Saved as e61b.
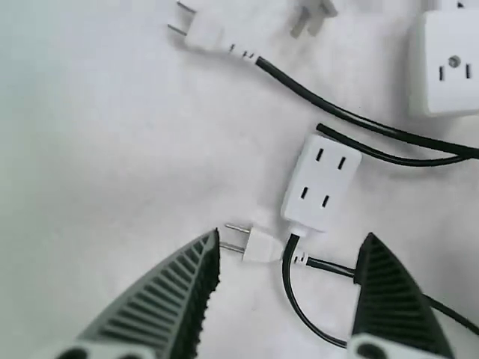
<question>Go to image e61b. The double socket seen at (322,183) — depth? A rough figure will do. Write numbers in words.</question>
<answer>one hundred eighty millimetres</answer>
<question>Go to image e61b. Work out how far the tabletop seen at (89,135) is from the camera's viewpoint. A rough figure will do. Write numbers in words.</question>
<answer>one hundred eighty-four millimetres</answer>
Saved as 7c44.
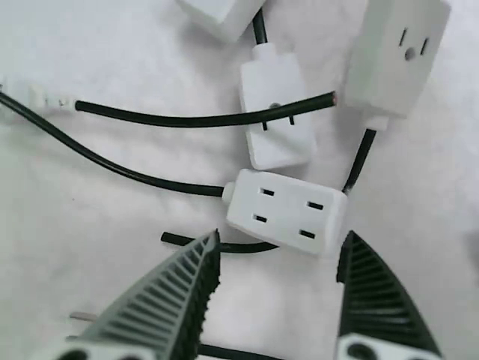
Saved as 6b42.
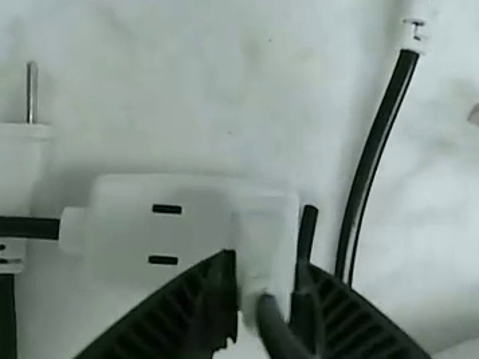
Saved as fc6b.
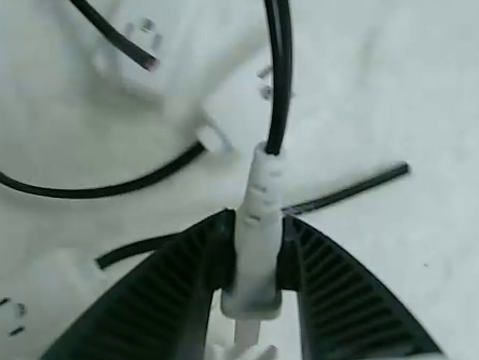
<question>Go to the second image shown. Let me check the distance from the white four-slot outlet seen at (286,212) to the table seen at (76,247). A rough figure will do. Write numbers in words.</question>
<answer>one hundred three millimetres</answer>
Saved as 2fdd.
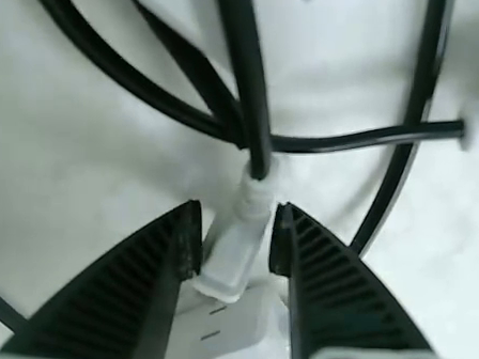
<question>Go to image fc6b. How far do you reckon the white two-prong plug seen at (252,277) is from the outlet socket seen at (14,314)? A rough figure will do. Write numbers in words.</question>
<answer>one hundred thirty millimetres</answer>
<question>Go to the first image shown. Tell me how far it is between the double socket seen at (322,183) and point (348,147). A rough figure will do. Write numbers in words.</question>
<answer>twenty-three millimetres</answer>
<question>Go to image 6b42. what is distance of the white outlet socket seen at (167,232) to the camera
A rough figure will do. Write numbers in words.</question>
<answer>one hundred forty-nine millimetres</answer>
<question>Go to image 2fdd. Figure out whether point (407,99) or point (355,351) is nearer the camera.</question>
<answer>point (355,351)</answer>
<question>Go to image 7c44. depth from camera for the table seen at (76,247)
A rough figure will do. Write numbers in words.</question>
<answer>one hundred sixty-four millimetres</answer>
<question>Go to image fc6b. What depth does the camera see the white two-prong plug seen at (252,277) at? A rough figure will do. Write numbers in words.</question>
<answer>one hundred twenty-seven millimetres</answer>
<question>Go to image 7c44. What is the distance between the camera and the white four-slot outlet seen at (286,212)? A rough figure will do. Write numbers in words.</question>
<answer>one hundred thirty millimetres</answer>
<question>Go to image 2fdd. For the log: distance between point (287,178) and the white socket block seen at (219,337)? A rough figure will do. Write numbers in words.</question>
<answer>fifty-one millimetres</answer>
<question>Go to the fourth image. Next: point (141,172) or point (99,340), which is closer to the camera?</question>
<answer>point (99,340)</answer>
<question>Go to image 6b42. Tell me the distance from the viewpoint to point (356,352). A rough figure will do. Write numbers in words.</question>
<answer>one hundred one millimetres</answer>
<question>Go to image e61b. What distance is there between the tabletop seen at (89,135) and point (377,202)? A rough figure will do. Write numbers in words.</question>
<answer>one hundred fifty-eight millimetres</answer>
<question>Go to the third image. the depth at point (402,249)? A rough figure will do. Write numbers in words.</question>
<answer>one hundred sixty-three millimetres</answer>
